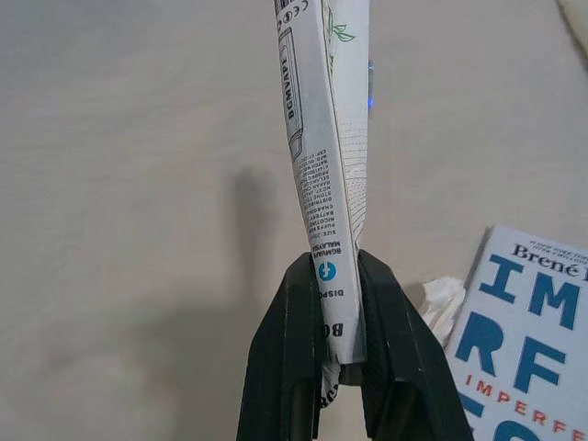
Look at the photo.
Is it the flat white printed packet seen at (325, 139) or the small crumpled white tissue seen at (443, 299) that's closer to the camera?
flat white printed packet

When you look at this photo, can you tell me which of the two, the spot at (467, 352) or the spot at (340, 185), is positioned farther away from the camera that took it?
spot at (467, 352)

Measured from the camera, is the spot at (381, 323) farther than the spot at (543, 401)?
no

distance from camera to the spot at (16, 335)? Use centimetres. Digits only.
24.7

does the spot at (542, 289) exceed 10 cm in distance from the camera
yes

